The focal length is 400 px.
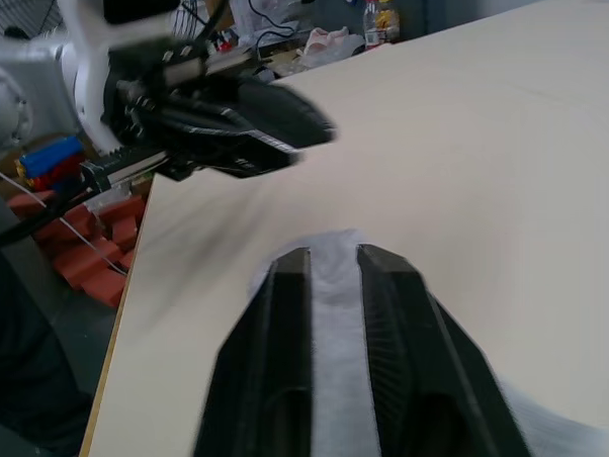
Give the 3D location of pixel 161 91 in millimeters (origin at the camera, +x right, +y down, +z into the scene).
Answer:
(-65, -62, 179)

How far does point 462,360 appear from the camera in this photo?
6.3 centimetres

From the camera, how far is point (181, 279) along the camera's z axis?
274 millimetres

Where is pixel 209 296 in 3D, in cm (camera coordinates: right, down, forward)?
(-5.9, 4.3, 24.9)

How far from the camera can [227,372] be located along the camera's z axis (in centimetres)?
6.5

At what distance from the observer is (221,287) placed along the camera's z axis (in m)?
0.254

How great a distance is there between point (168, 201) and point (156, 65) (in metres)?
0.221

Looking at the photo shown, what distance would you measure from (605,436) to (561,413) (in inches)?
0.51

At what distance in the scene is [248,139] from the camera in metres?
0.145

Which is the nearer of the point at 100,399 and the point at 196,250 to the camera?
the point at 100,399

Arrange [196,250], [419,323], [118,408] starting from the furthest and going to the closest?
[196,250] → [118,408] → [419,323]

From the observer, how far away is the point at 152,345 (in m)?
0.229

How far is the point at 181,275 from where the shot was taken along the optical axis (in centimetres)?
27.8

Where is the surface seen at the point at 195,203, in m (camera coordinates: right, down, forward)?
(-0.099, -0.023, 0.363)

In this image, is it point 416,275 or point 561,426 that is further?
point 561,426

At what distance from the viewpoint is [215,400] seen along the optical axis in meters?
0.062

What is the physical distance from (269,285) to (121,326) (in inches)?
8.15

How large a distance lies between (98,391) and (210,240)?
128 millimetres

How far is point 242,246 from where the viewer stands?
286 mm

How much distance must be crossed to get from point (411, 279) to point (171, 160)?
5.95 inches

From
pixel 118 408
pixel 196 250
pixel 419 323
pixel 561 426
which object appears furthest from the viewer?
pixel 196 250

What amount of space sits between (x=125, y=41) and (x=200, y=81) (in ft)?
0.135

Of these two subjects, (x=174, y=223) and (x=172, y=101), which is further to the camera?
(x=174, y=223)
